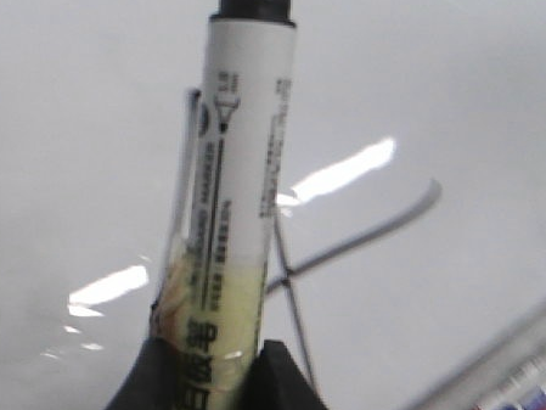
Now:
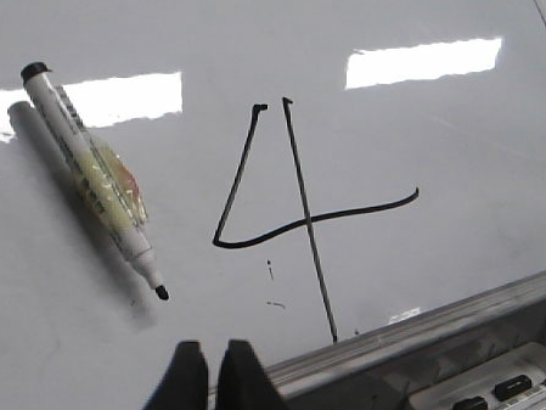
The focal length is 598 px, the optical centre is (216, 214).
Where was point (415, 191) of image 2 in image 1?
[432, 191]
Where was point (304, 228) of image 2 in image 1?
[283, 290]
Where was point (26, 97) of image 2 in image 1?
out of view
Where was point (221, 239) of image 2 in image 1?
hidden
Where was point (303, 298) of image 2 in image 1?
hidden
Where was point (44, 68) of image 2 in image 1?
out of view
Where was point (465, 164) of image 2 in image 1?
[505, 136]
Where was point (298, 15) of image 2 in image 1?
out of view
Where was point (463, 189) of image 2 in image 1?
[502, 174]
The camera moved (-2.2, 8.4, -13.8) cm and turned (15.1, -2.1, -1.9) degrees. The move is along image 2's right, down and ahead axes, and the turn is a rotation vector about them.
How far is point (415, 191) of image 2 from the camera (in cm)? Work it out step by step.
Match in image 1: (432, 191)
Lens distortion: small
Without the rotation = (432, 191) rotated by (-15.1, 2.1, 1.9) degrees = (461, 360)
Shift in y = 360 − 191 = 169 px
Pixels from centre = 360 − 214 = 146 px
Depth = (focal length × move down − pixels from centre × move ahead) / shift = (598 × 8.4 − 146 × (-13.8)) / 169 = (5023.2 − (-2014.8)) / 169 = 7038 / 169 = 41.6 cm
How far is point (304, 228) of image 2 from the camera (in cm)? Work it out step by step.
Match in image 1: (283, 290)
Lens distortion: small
Without the rotation = (283, 290) rotated by (-15.1, 2.1, 1.9) degrees = (306, 463)
Shift in y = 463 − 228 = 235 px
Pixels from centre = 463 − 214 = 249 px
Depth = (focal length × move down − pixels from centre × move ahead) / shift = (598 × 8.4 − 249 × (-13.8)) / 235 = (5023.2 − (-3436.2)) / 235 = 8459.4 / 235 = 36.0 cm
